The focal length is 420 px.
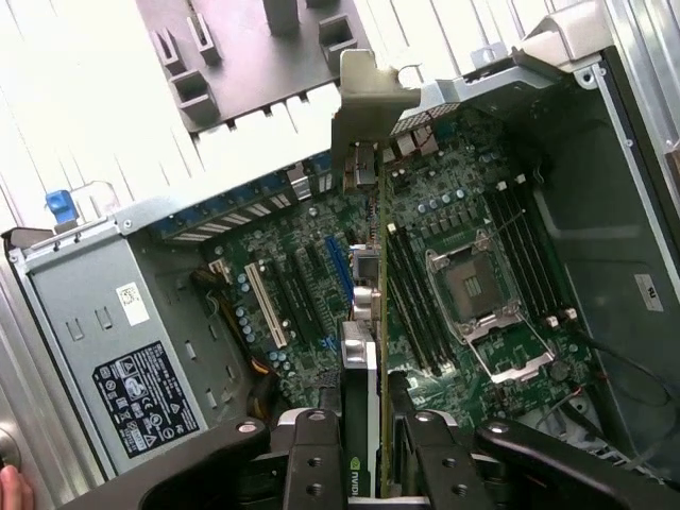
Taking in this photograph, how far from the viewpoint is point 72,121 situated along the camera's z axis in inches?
16.64

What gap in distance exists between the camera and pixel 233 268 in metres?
0.410

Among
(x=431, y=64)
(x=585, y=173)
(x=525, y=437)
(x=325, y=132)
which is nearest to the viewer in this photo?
(x=525, y=437)

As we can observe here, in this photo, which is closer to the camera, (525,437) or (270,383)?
(525,437)

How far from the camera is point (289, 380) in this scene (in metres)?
0.415

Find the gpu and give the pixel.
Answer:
(367, 318)

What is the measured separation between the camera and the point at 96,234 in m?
0.262

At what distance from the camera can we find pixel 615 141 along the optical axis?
0.278 m

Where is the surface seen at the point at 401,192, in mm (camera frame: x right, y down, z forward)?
(62, -67, 415)

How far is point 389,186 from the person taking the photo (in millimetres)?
414

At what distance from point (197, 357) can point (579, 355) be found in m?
0.372

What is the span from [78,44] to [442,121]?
377 mm

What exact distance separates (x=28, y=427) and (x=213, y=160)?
33.1cm

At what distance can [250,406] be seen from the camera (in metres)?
0.347

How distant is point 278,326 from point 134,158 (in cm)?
22.7

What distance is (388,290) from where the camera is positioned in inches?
16.32

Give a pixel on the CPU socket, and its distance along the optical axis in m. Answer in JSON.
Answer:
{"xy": [472, 288], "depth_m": 0.418}

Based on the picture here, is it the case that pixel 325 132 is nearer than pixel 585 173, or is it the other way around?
pixel 325 132

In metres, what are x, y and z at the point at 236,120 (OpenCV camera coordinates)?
(-0.105, -0.143, 0.428)
